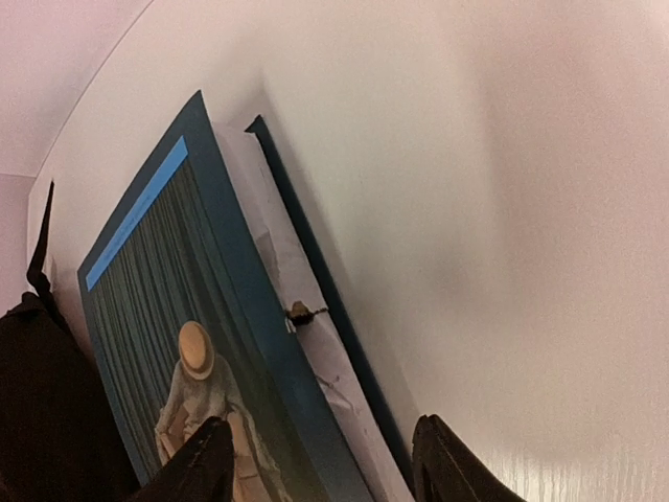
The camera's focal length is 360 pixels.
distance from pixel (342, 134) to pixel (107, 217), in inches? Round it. 10 inches
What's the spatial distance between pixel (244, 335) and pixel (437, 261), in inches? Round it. 3 inches
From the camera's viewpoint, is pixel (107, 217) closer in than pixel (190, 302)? no
